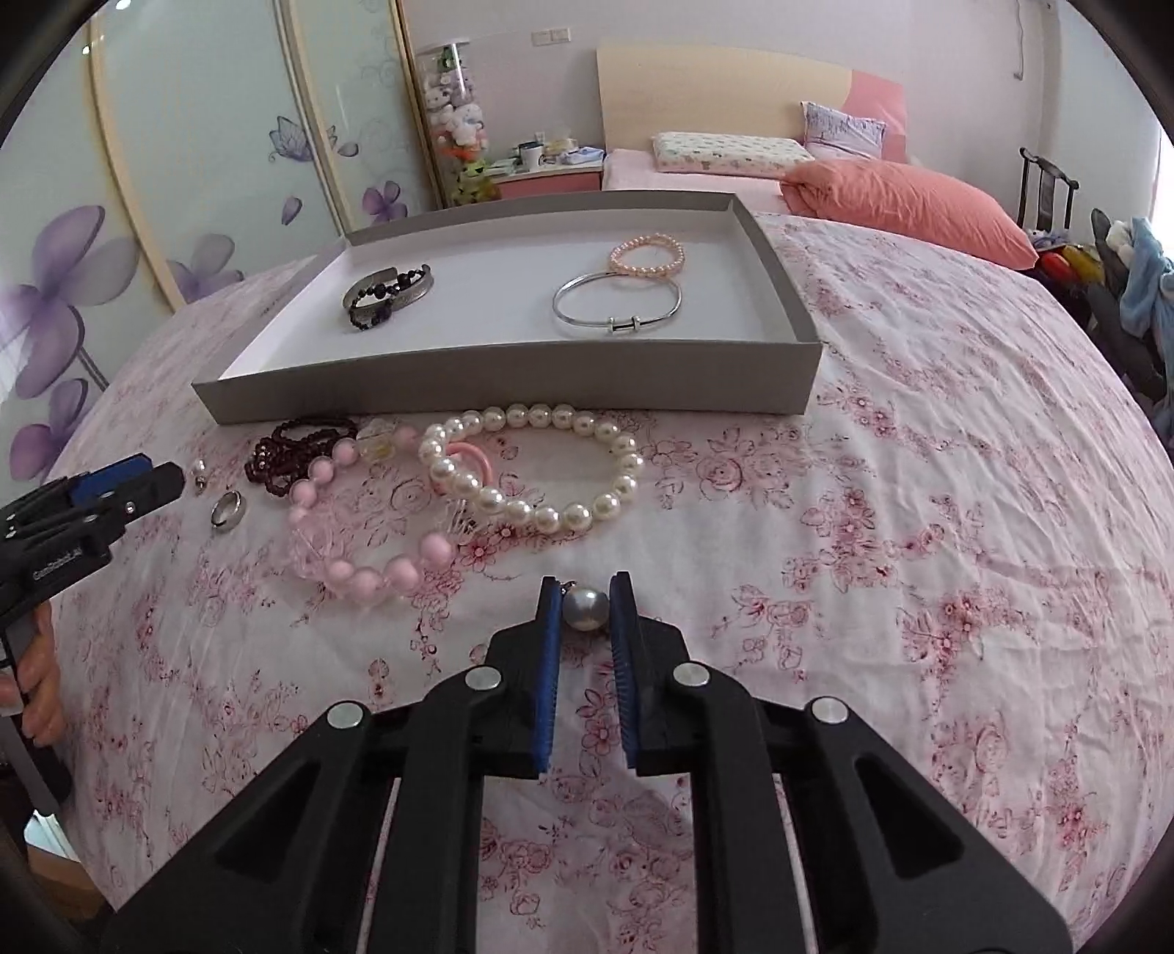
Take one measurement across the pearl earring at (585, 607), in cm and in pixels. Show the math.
Physical size ≈ 1.3 cm
Opposite edges: (583, 632), (587, 586)
Apparent size = √((587 − 583)² + (632 − 586)²) = 46 px
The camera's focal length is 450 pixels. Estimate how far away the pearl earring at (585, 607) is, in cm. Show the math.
Depth = focal length × physical size / apparent size = 450 × 1.3 / 46 = 12.7 cm
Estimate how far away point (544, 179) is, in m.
1.610
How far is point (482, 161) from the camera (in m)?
1.693
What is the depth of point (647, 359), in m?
0.154
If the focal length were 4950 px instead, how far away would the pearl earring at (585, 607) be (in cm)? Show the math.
Depth = focal length × physical size / apparent size = 4950 × 1.3 / 46 = 139.9 cm
